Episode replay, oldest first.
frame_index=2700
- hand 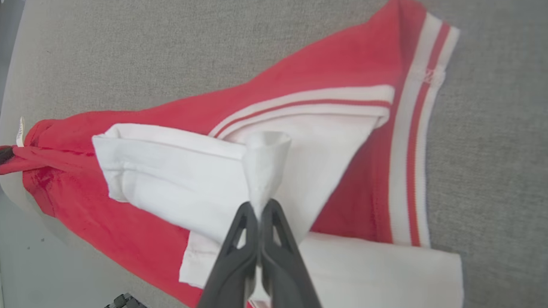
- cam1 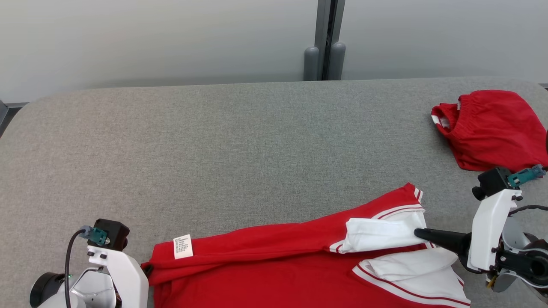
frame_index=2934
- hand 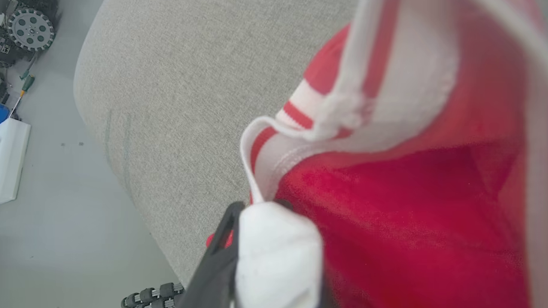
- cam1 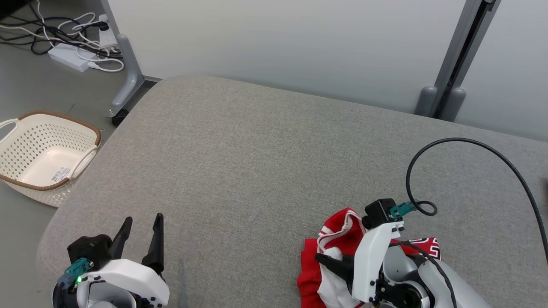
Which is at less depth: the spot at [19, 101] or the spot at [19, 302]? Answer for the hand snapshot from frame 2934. The spot at [19, 302].
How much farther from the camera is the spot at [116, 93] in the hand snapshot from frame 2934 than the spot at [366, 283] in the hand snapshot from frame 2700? 184 millimetres.
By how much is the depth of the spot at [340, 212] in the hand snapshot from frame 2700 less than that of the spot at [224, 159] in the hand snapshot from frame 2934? 49 millimetres.
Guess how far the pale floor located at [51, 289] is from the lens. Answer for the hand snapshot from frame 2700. 985 millimetres.
